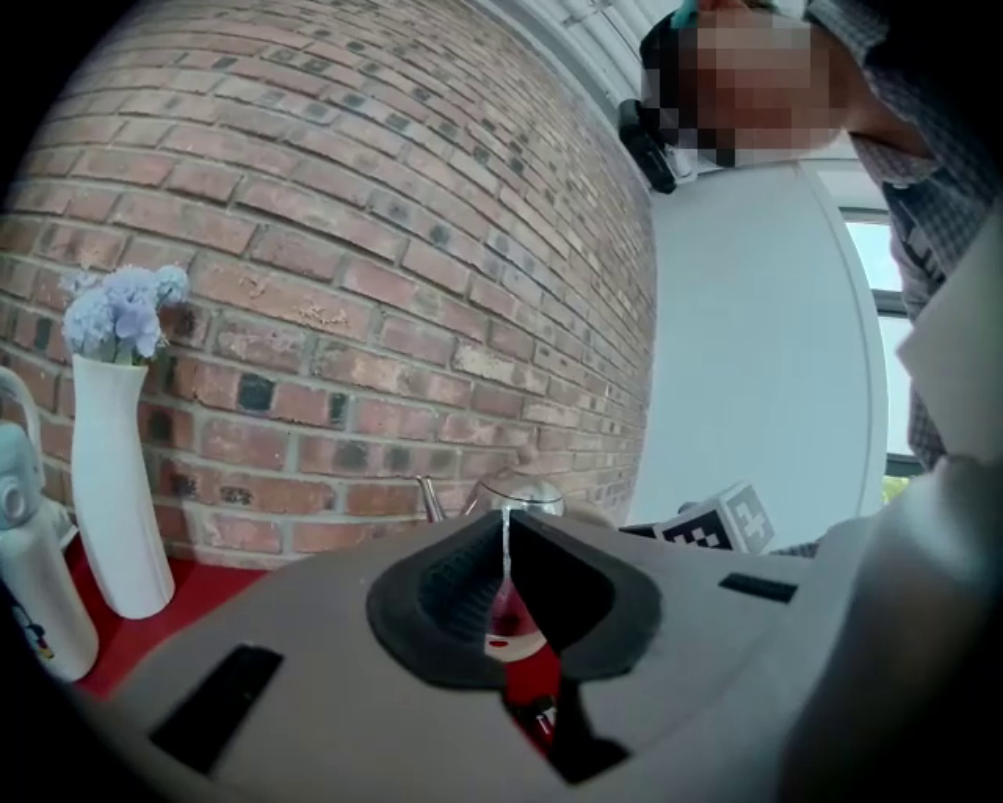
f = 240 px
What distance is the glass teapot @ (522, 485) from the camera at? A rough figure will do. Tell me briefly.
Somewhere near 0.24 metres.
